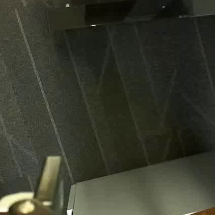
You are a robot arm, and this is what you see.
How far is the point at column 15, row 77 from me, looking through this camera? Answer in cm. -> Looks like 135.9 cm.
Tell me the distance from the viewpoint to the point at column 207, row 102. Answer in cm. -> Approximately 140.7 cm.
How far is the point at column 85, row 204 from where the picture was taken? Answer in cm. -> Looks like 117.7 cm.
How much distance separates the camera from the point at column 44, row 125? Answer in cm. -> It's roughly 138.1 cm from the lens.
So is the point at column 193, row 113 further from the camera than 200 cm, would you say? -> No
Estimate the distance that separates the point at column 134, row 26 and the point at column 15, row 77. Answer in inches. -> Looks like 18.4 in.
